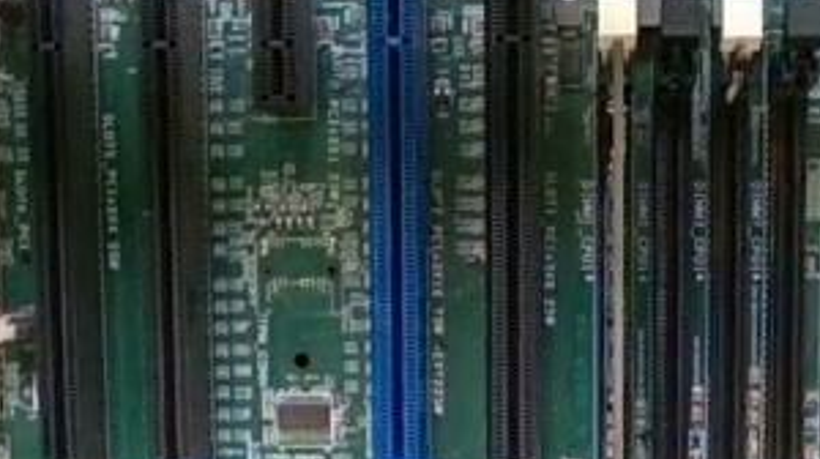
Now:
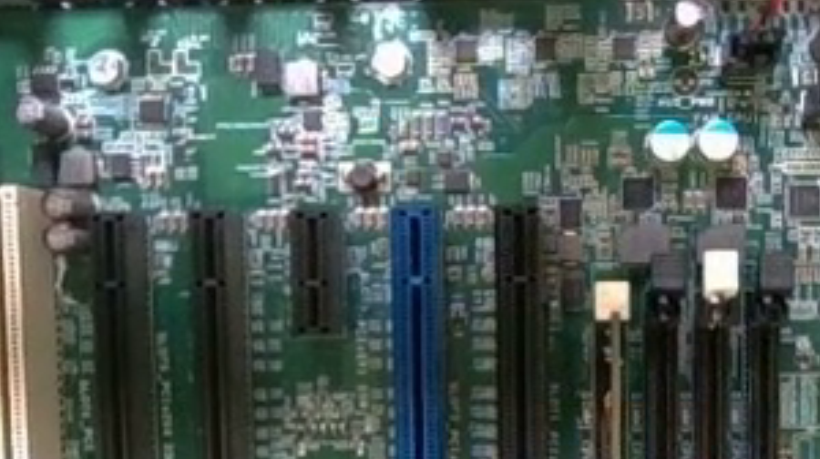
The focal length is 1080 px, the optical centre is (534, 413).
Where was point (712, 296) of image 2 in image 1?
[731, 47]
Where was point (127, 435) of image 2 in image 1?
[63, 221]
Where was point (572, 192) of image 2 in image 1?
out of view
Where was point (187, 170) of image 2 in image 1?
out of view
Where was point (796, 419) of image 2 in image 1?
out of view
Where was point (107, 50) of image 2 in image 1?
out of view
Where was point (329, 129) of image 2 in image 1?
out of view
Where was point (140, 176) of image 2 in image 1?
out of view
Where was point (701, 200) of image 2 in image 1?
out of view
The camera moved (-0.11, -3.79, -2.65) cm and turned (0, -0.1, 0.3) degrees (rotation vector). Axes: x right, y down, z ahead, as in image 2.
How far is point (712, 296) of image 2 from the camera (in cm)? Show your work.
Match in image 1: (731, 47)
Lens distortion: small
Corrected for the turn = (731, 47) rotated by (0, 0.1, -0.3) degrees = (731, 46)
Parallax in y = 46 - 296 = -250 px
Pixels from centre = 46 - 413 = -367 px
Depth = (focal length × move down - pixels from centre × move ahead) / parallax = (1080 × (-3.79) - (-367) × (-2.65)) / (-250) = (-4093.2 - 972.55) / (-250) = -5065.75 / (-250) = 20.3 cm
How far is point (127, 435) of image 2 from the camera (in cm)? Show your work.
Match in image 1: (63, 221)
Lens distortion: small
Corrected for the turn = (63, 221) rotated by (0, 0.1, -0.3) degrees = (64, 224)
Parallax in y = 224 - 435 = -211 px
Pixels from centre = 224 - 413 = -189 px
Depth = (focal length × move down - pixels from centre × move ahead) / parallax = (1080 × (-3.79) - (-189) × (-2.65)) / (-211) = (-4093.2 - 500.85) / (-211) = -4594.05 / (-211) = 21.8 cm
